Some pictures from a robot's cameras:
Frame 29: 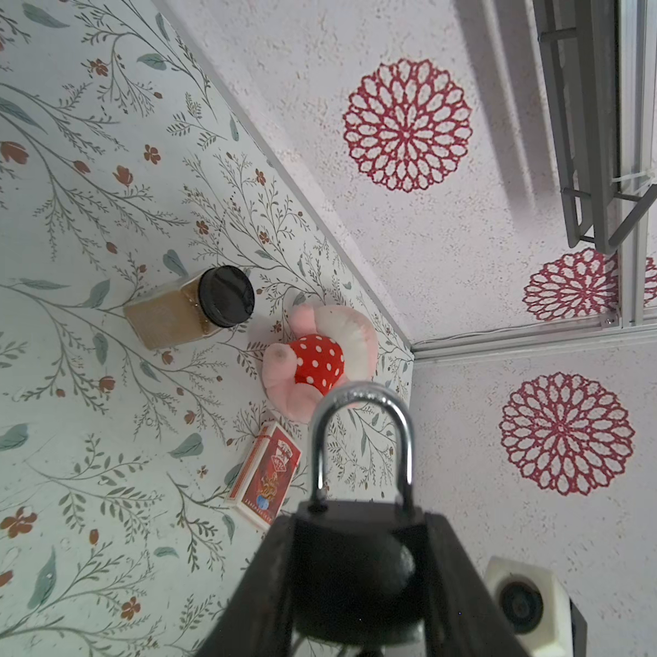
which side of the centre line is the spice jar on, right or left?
Left

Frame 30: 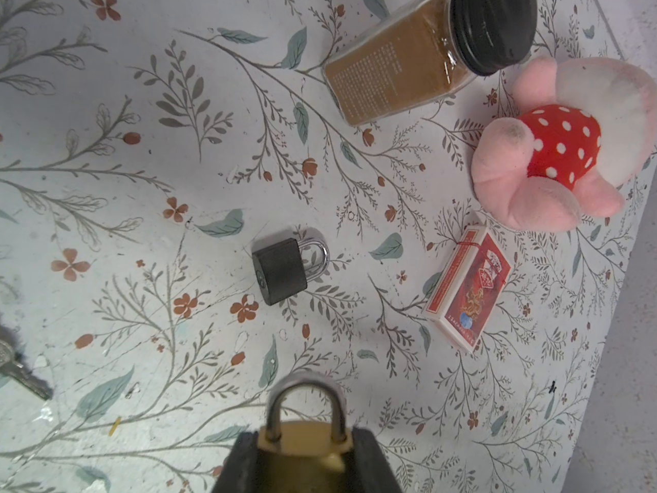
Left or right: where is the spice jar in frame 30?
Right

